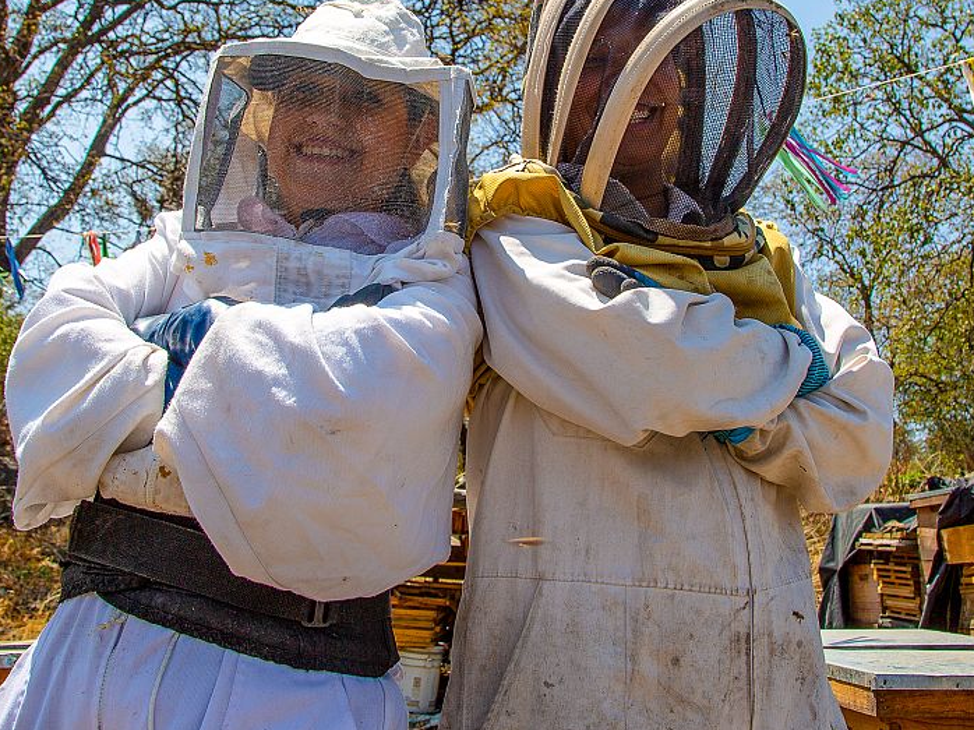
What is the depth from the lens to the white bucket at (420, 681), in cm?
609.4
